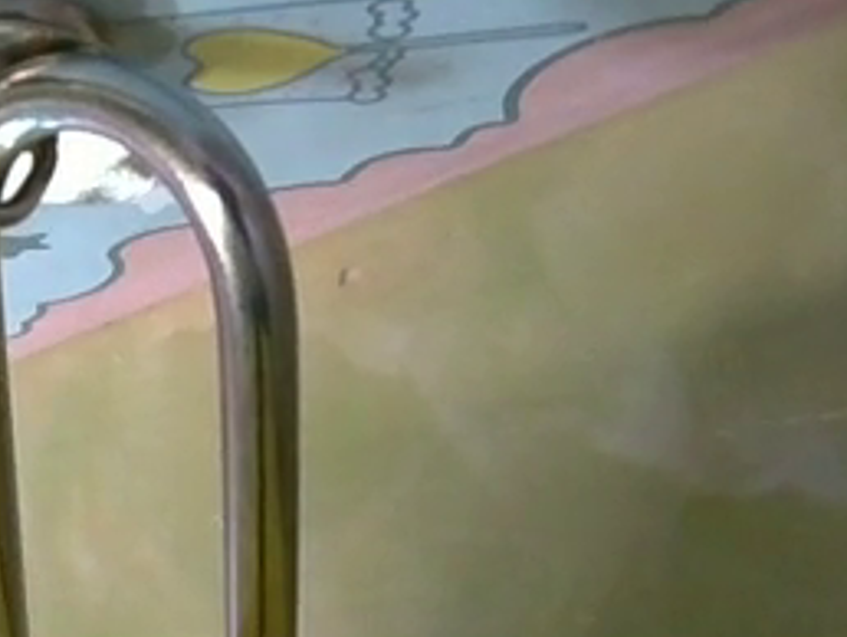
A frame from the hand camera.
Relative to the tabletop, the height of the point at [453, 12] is 1.9 centimeters.
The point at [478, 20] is 1.7 centimeters above the tabletop.
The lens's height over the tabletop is 7.8 centimeters.
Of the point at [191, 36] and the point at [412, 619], the point at [191, 36] is higher.
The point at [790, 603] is 0.0 centimeters above the tabletop.
